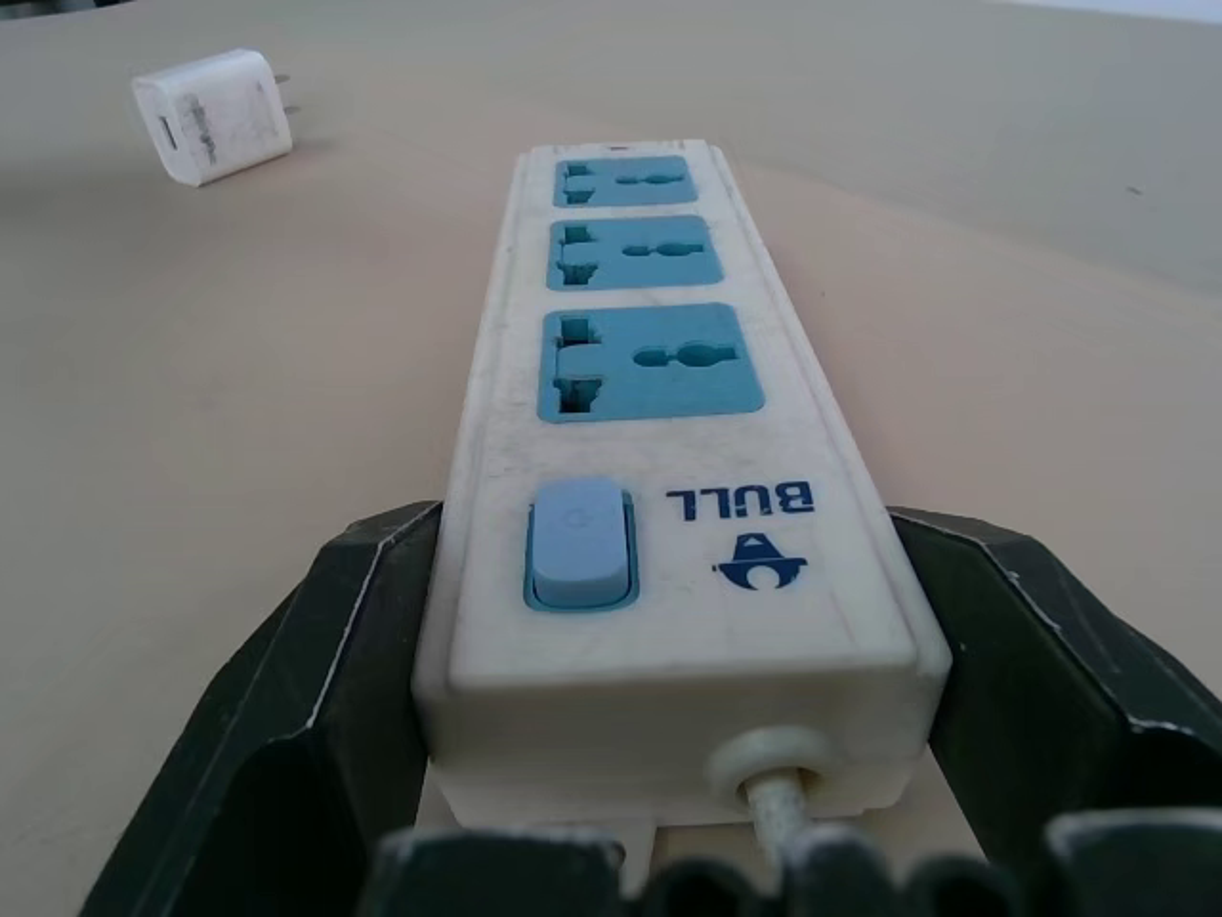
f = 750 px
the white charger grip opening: 52mm.
